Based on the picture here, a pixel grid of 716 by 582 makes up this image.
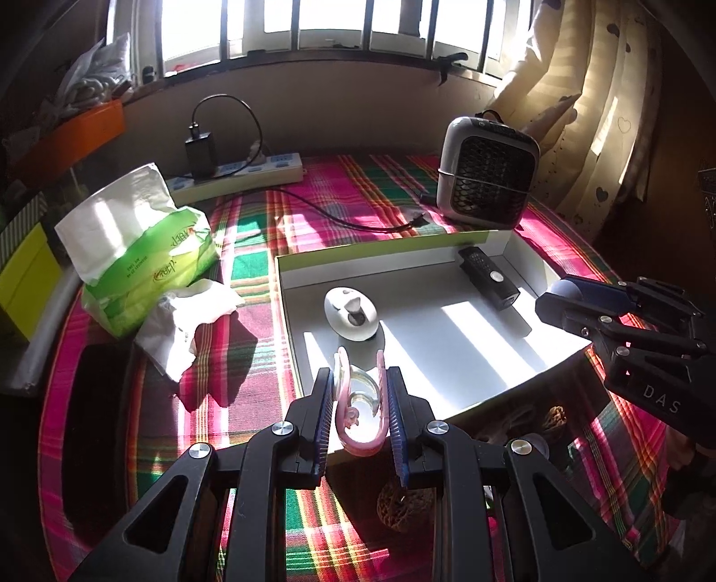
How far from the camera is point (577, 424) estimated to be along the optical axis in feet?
0.50

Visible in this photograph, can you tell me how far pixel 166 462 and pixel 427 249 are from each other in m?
0.27

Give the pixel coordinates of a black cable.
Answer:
(355, 226)

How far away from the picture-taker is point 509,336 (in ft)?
0.67

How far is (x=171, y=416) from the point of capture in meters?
0.15

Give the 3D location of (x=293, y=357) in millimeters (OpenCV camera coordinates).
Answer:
(-42, 34, 175)

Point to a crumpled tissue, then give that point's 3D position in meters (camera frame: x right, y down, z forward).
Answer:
[188,323], at (-0.124, 0.013, 0.174)

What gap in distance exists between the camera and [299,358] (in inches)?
7.20

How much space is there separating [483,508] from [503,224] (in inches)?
12.97

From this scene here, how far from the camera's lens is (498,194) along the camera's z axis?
0.27m

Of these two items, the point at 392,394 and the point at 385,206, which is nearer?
the point at 392,394

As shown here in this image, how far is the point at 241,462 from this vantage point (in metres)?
0.07

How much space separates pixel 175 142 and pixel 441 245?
0.54 m

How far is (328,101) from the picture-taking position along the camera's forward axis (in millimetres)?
433

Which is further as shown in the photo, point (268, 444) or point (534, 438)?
point (534, 438)

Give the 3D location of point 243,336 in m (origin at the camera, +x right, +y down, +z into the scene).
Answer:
(-0.086, 0.024, 0.195)

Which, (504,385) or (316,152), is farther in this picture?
(316,152)

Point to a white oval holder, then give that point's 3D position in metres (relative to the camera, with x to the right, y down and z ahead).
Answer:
(351, 313), at (-0.004, 0.006, 0.187)

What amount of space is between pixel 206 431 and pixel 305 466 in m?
0.12

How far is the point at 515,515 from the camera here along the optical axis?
0.04m
